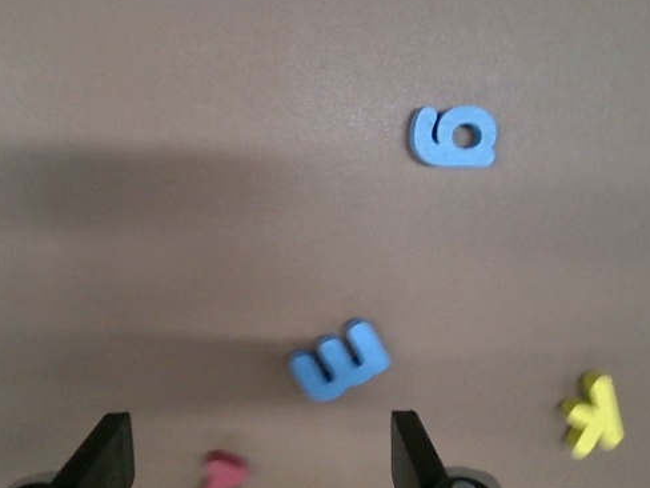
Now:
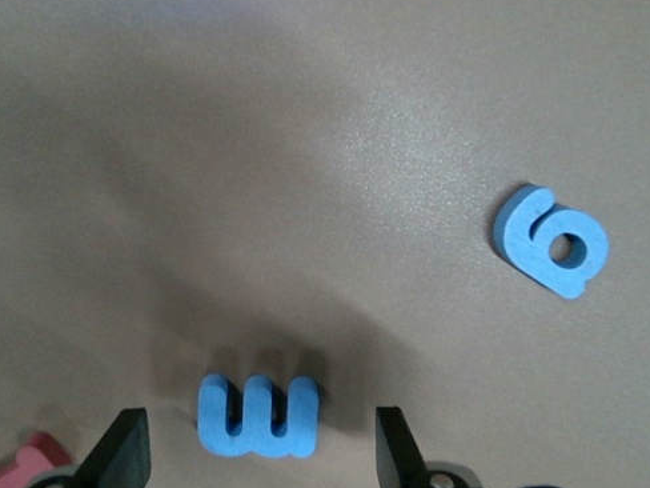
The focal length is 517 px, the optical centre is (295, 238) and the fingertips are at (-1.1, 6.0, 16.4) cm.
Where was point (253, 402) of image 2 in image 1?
[330, 353]
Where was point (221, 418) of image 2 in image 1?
[315, 376]
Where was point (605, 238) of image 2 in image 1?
[486, 112]
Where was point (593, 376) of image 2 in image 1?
[534, 217]
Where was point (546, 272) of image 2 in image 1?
[463, 157]
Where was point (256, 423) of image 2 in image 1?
[341, 366]
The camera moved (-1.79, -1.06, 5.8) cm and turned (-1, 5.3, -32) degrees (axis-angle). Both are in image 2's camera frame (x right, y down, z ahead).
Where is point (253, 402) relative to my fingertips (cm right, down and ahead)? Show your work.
Same point in image 1: (330, 353)
Lens distortion: small
With the camera's turn undone = (330, 353) rotated by (1, -5.3, 32) degrees = (221, 332)
Disparity in y = 332 - 402 = -70 px
Pixels from centre = 332 - 238 = 94 px
Depth = (focal length * move down - pixels from centre * move ahead) / disparity = (517 * (-1.06) - 94 * 5.8) / (-70) = (-548.02 - 545.2) / (-70) = -1093.22 / (-70) = 15.6 cm
Right of the camera = (x - centre x) * depth / focal length = (253 - 295) * 15.6 / 517 = -1.3 cm
Down from the camera = (y - centre y) * depth / focal length = (402 - 238) * 15.6 / 517 = 4.9 cm
Offset = (right, down, depth) - fingertips = (-1.3, 4.9, 15.6) - (-1.1, 6.0, 16.4) = (-0.2, -1.1, -0.8) cm
Between the fingers? maybe
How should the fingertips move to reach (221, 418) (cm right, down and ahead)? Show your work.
Same point in image 1: (315, 376)
Lens distortion: small
With the camera's turn undone = (315, 376) rotated by (1, -5.3, 32) degrees = (196, 344)
Disparity in y = 344 - 418 = -74 px
Pixels from centre = 344 - 238 = 106 px
Depth = (focal length * move down - pixels from centre * move ahead) / disparity = (517 * (-1.06) - 106 * 5.8) / (-74) = (-548.02 - 614.8) / (-74) = -1162.82 / (-74) = 15.7 cm
Right of the camera = (x - centre x) * depth / focal length = (221 - 295) * 15.7 / 517 = -2.2 cm
Down from the camera = (y - centre y) * depth / focal length = (418 - 238) * 15.7 / 517 = 5.5 cm
Offset = (right, down, depth) - fingertips = (-2.2, 5.5, 15.7) - (-1.1, 6.0, 16.4) = (-1.1, -0.5, -0.7) cm
Between the fingers? yes
